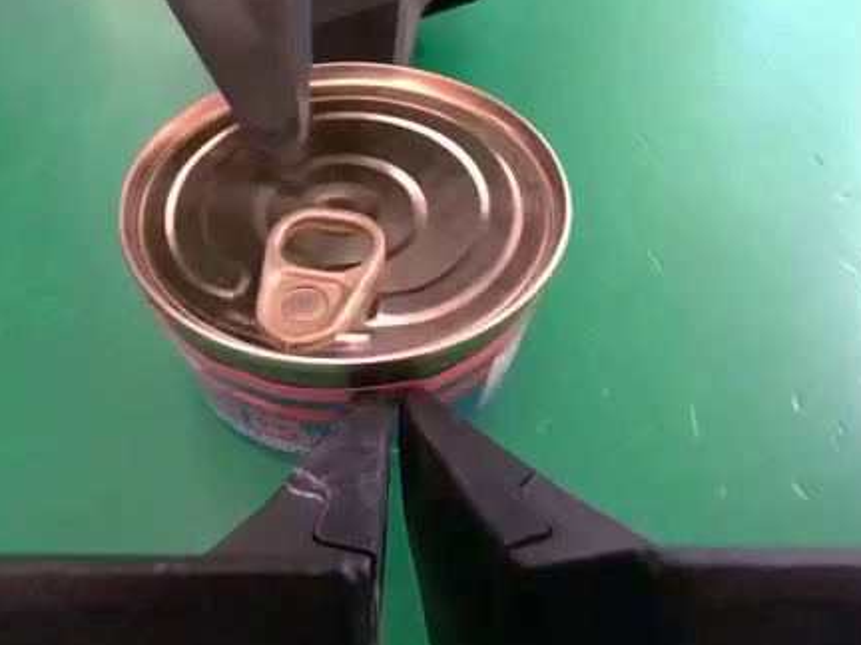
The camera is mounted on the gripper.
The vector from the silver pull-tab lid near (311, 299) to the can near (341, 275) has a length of 0.7 centimetres.
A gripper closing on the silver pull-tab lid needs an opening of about 2.0 centimetres.
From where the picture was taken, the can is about 11.4 centimetres away.
